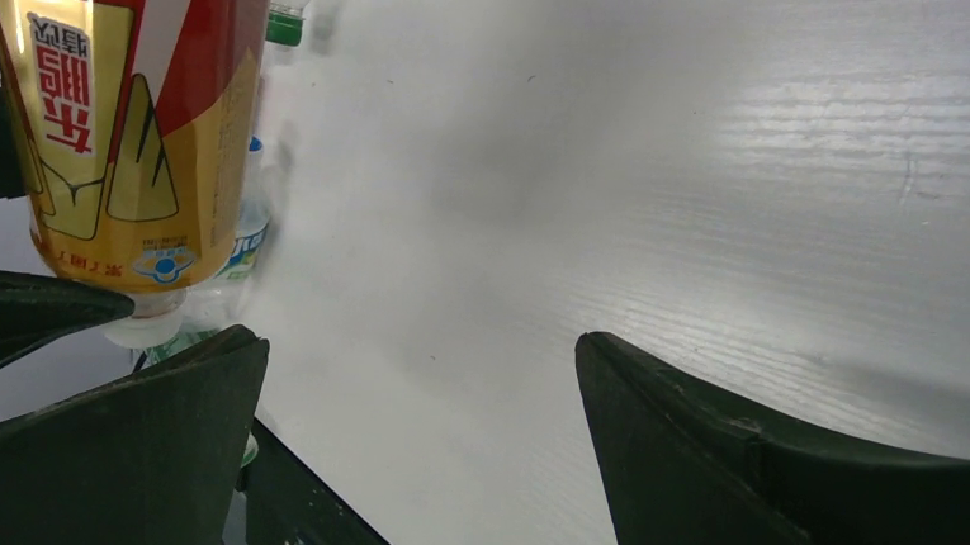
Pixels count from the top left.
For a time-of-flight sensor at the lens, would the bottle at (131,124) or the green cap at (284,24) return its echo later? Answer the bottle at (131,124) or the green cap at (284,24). The green cap.
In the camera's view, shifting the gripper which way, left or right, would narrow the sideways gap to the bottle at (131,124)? Left.
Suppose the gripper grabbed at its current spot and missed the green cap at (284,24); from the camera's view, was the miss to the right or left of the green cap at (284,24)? Right.
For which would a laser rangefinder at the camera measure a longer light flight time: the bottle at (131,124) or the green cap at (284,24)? The green cap.
